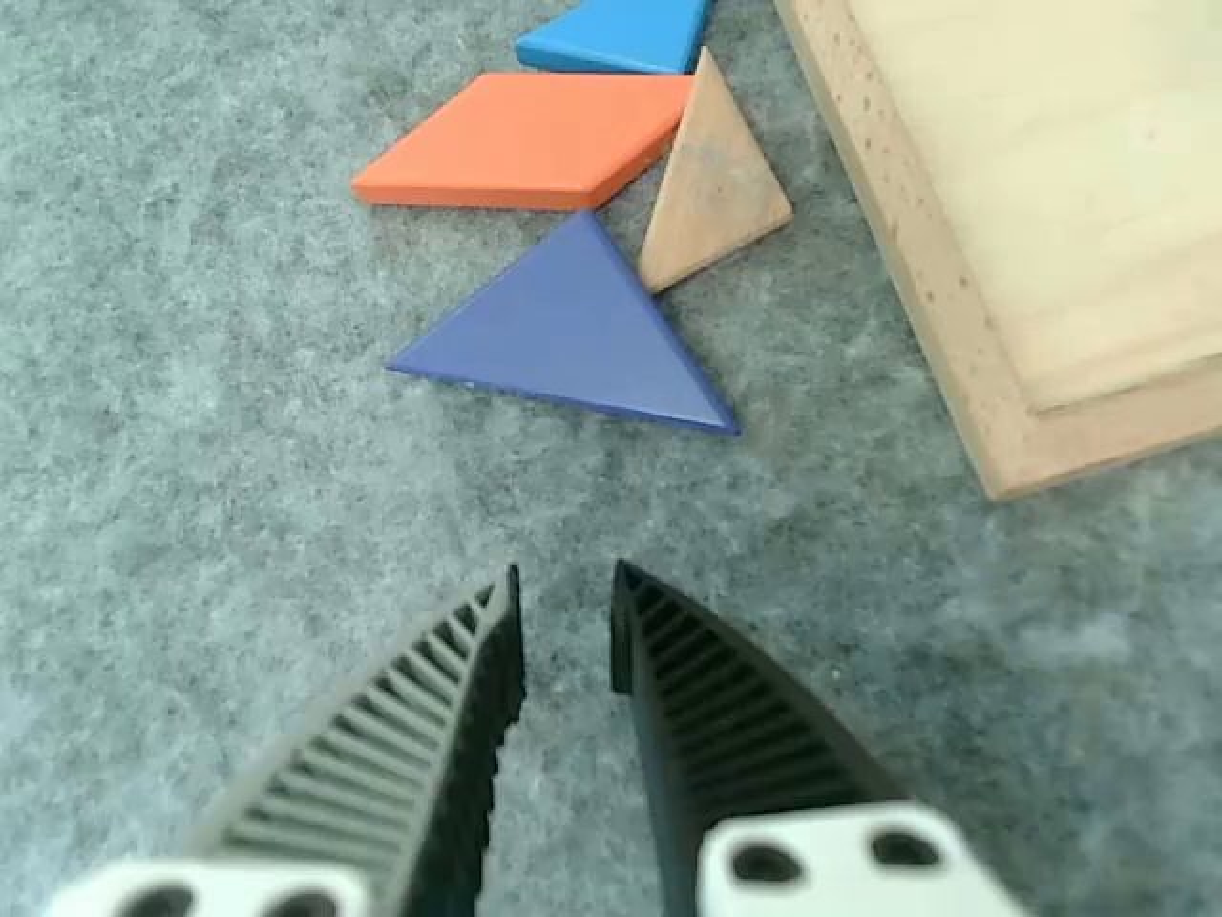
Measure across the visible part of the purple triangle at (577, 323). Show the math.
Physical span ≈ 3.3 cm
Edge pixels: (562, 402), (597, 220)
Span in the image = √((597 - 562)² + (402 - 220)²) = 185 px
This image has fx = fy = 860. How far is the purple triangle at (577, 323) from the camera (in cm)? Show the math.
Distance = focal length · physical span / span in the image = 860 · 3.3 / 185 = 15.3 cm
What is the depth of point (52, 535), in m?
0.174
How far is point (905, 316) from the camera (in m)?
0.156
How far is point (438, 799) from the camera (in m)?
0.085
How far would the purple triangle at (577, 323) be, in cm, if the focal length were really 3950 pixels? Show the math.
Distance = focal length · physical span / span in the image = 3950 · 3.3 / 185 = 70.5 cm
